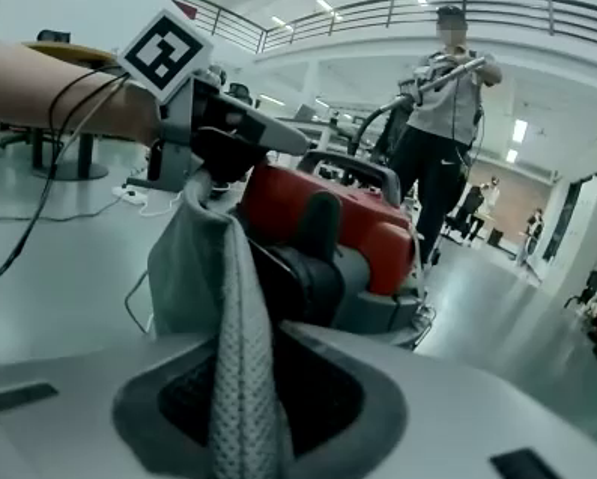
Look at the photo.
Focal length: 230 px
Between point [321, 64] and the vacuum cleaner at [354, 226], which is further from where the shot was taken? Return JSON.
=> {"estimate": "point [321, 64]"}
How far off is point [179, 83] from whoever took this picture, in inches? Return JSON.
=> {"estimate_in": 6.0}
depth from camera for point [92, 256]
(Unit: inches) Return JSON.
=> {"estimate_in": 22.3}
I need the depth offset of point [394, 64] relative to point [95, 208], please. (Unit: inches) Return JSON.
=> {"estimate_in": 89.1}
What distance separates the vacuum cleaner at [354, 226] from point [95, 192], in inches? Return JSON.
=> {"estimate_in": 55.0}
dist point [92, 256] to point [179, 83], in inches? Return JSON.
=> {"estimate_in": 28.8}
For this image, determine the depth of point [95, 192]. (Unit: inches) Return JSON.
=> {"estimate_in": 37.1}
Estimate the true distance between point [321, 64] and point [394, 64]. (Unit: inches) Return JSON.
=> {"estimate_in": 60.5}
